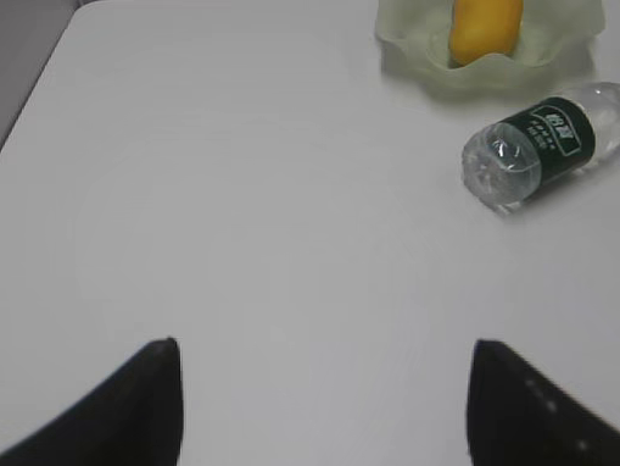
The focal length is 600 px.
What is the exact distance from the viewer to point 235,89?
22.27 inches

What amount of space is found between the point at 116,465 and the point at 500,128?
0.393 meters

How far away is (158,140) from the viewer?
1.716ft

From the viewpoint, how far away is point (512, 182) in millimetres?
421

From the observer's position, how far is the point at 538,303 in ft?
1.293

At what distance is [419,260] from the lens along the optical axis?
423 mm

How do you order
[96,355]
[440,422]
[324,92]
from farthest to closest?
[324,92] → [96,355] → [440,422]

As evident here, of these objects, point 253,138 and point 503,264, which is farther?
point 253,138

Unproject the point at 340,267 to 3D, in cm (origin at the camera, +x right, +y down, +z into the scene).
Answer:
(2.1, 2.4, 42.2)

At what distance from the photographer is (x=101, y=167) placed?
50.5cm

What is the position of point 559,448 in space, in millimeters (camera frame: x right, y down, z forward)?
(33, 29, 81)

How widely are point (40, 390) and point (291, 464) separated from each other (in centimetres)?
16.3

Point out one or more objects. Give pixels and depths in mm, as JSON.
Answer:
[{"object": "bottle", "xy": [553, 148], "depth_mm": 418}]

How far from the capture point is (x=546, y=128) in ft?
1.378

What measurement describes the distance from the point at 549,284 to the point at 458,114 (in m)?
0.187

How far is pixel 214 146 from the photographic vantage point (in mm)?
514

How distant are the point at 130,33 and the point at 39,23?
8.8cm

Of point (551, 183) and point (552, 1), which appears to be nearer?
point (551, 183)
